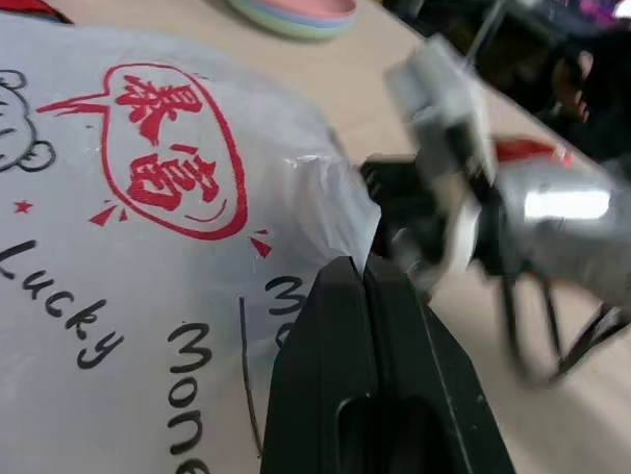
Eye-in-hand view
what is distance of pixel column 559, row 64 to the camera 892 millimetres
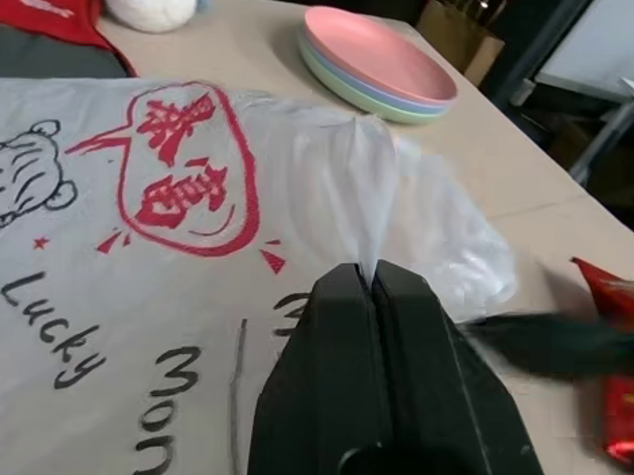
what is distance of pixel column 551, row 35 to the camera 1180 millimetres
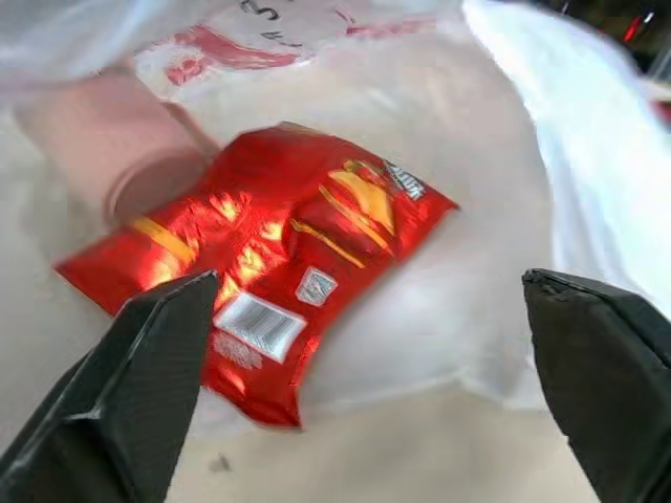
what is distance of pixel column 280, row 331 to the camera 143 millimetres
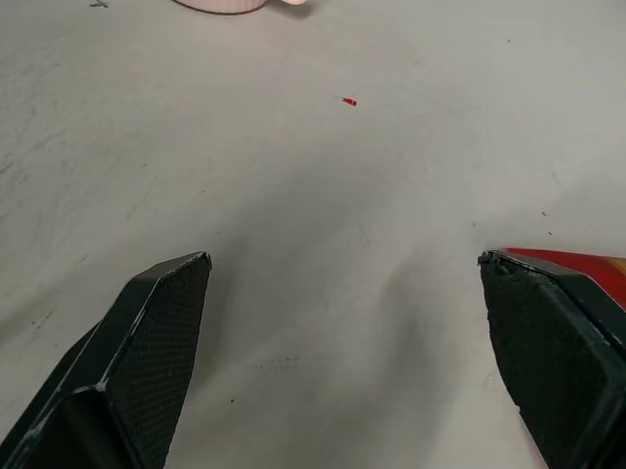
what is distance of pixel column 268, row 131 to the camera 162 millimetres
